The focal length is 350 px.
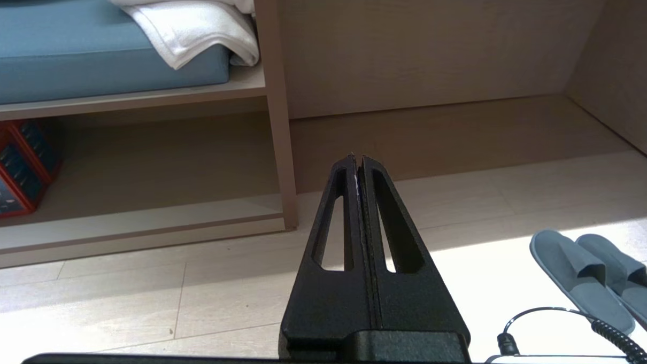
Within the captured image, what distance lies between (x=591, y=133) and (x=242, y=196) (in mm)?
1234

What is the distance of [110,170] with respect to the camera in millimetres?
1027

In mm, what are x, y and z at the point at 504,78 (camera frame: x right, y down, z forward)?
(701, -403, 1337)

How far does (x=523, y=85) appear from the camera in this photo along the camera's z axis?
1374 millimetres

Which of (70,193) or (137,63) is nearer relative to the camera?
(137,63)

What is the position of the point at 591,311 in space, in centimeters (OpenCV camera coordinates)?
(58.2, 28.1, 74.6)

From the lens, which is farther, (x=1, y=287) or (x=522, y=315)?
(x=1, y=287)

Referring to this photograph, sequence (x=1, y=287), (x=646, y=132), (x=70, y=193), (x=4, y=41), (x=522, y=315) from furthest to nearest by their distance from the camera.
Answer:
1. (x=646, y=132)
2. (x=70, y=193)
3. (x=1, y=287)
4. (x=522, y=315)
5. (x=4, y=41)

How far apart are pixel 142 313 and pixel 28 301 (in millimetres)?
279

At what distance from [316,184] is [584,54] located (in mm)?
1156

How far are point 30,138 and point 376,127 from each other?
104.3cm

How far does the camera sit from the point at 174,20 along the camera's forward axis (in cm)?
62.1

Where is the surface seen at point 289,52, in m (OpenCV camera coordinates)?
(-0.111, -0.425, 1.143)

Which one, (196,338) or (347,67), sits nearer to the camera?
(196,338)

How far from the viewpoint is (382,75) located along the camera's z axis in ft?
4.108

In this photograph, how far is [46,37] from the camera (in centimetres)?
61.7

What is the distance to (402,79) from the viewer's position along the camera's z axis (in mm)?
1277

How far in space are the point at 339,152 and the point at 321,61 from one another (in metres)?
0.317

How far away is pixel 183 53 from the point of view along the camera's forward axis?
60.7 centimetres

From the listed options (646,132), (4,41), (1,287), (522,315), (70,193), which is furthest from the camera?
(646,132)

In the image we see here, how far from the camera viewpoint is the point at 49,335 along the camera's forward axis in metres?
0.753

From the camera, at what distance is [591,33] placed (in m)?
1.270

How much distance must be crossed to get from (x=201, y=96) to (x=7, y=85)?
0.326 metres
